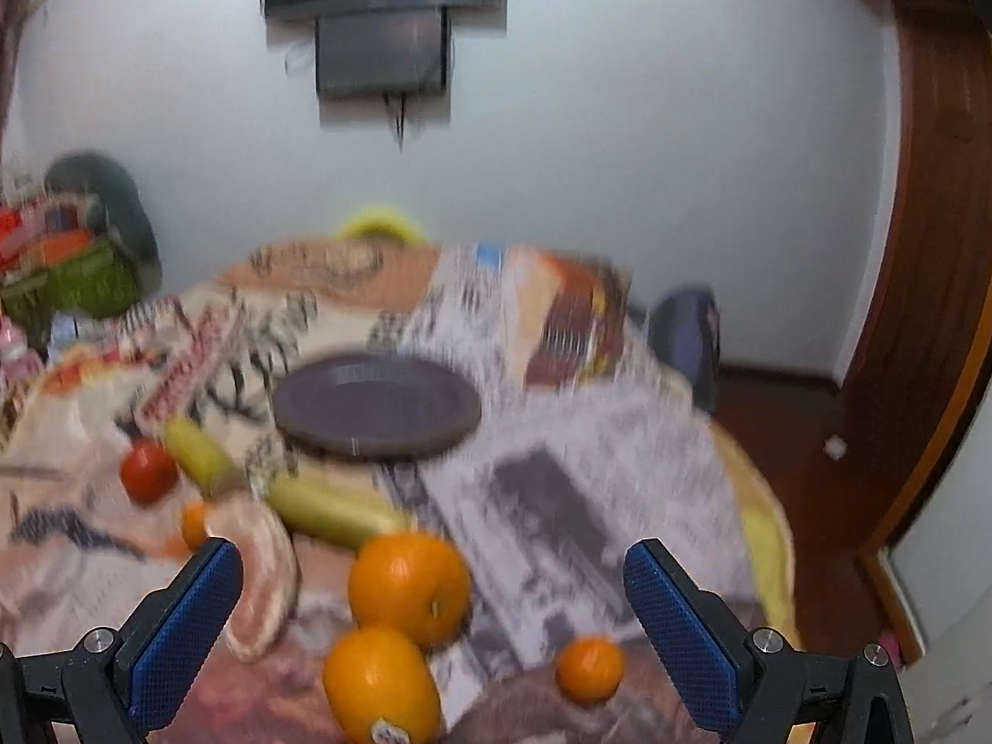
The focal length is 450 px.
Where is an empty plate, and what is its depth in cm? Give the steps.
Location: (377, 399)
Endpoints: (271, 406), (481, 406)
Size in pixels = 481 - 271 = 210 px
Actual size ~ 18.6 cm
Distance from the camera = focal length * actual size / size in pixels = 450 * 18.6 / 210 = 39.9 cm
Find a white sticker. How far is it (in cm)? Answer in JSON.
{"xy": [391, 735], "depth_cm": 14.9}
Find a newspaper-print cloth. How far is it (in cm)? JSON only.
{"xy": [592, 447], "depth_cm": 37.2}
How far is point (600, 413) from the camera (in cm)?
40.6
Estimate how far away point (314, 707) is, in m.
0.188
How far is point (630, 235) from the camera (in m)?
1.321
